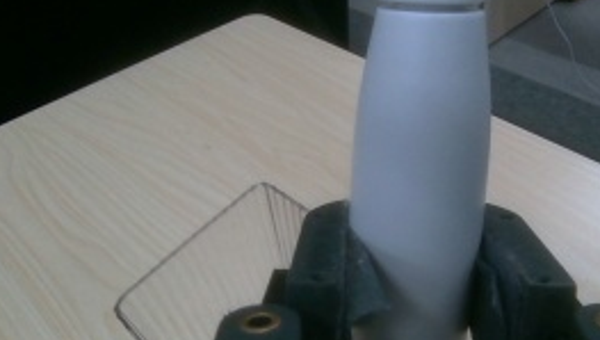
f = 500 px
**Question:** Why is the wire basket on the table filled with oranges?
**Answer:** There are no oranges to be seen in the wire basket, which looks empty.

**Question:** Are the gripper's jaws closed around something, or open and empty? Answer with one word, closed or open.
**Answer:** Closed

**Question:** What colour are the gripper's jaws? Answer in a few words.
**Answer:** Black or very dark grey

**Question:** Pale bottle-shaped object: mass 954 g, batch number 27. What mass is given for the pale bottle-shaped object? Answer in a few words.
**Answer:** 954 g

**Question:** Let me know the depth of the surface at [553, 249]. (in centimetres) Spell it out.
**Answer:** thirty-three centimetres

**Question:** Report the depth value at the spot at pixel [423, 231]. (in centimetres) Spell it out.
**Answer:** eight centimetres

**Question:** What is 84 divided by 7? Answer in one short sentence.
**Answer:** 84 divided by 7 is 12.

